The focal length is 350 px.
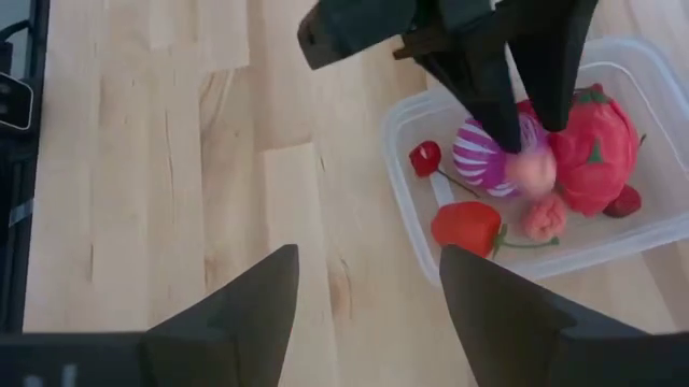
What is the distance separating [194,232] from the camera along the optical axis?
0.872 ft

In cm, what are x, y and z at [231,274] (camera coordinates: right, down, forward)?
(-8.1, 5.8, 25.5)

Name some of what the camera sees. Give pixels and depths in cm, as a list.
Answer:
- red pepper [465, 228]: 21.6 cm
- purple-striped ball [480, 157]: 21.3 cm
- pink berry [530, 168]: 19.9 cm

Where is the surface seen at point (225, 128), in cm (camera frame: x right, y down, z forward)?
(-9.4, -5.5, 28.2)

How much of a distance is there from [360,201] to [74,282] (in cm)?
23.0

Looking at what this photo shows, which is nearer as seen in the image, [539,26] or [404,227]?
[539,26]

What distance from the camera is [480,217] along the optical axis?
0.22m

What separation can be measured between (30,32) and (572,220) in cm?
49.1

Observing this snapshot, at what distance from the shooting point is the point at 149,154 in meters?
0.29

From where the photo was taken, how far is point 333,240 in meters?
0.25

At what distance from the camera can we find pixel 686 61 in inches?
9.90

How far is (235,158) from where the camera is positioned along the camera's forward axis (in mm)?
276

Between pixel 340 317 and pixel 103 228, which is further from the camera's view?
pixel 103 228

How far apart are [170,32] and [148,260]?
0.20m

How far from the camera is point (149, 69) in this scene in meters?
0.30

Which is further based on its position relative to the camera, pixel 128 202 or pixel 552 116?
pixel 128 202

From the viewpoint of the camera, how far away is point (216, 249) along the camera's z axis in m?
0.26

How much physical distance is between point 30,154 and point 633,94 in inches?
19.05
